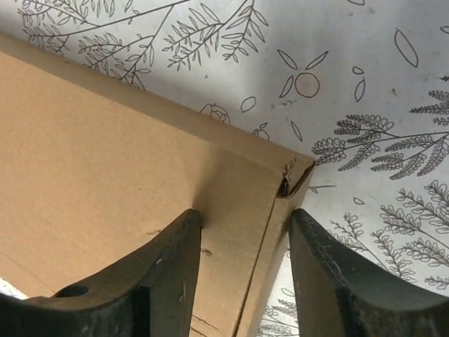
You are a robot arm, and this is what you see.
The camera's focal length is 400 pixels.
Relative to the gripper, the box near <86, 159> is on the left.
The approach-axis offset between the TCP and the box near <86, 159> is 27 millimeters.
